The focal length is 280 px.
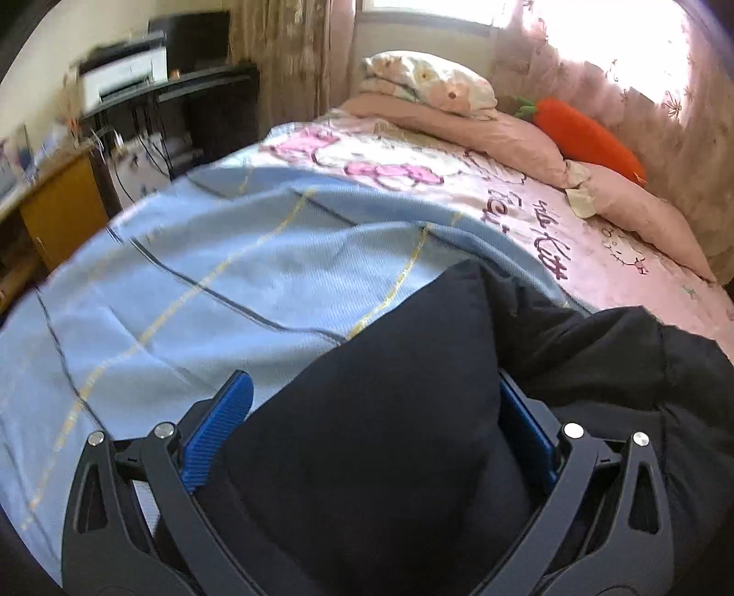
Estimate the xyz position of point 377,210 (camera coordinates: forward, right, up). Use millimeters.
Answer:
(305, 12, 91)

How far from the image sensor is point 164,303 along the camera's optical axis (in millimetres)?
213

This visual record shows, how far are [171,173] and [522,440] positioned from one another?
1540 mm

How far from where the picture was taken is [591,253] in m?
0.358

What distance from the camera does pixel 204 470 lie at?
2.60 inches

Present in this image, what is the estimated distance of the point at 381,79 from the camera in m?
0.629

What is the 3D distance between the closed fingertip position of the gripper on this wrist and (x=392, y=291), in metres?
0.121

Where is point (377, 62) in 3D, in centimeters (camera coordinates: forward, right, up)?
(60.8, 3.1, 65.7)

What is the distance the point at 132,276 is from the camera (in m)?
0.232

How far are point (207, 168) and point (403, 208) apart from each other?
13.54 inches

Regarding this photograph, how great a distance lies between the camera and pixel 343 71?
897mm

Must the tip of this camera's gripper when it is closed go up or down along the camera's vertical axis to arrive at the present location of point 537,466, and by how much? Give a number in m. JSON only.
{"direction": "down", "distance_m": 0.019}

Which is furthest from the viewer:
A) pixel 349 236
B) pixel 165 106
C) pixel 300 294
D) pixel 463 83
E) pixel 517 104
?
pixel 165 106

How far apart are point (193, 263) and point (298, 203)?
0.455ft

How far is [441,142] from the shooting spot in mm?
621

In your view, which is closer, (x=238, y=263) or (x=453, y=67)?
(x=238, y=263)

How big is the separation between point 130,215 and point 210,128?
1.124 m

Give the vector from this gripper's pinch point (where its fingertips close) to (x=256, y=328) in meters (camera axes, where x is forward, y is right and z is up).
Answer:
(0.075, -0.085, 0.006)

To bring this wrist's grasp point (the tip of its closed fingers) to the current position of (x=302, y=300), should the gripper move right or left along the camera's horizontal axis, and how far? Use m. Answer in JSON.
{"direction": "left", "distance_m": 0.053}

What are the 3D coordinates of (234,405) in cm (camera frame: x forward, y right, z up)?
(9.5, -5.1, -4.4)

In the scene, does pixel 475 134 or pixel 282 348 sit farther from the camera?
pixel 475 134

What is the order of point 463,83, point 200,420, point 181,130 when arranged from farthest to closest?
1. point 181,130
2. point 463,83
3. point 200,420

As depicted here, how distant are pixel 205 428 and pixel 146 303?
215 millimetres

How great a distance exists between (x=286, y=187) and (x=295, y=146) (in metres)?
0.256

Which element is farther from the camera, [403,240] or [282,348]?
[403,240]

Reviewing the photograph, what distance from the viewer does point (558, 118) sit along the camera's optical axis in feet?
1.948

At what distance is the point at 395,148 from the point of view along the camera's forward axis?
54.0cm
